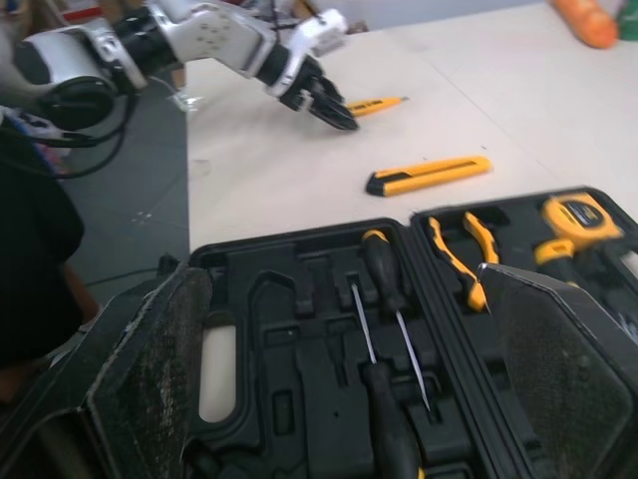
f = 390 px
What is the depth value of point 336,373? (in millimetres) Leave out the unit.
270
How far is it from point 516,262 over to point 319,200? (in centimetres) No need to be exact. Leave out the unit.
20
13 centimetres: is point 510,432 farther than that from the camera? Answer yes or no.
yes
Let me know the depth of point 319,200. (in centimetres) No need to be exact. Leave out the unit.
42
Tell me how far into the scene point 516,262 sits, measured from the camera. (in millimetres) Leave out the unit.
316
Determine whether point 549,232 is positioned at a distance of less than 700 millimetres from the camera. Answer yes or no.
yes
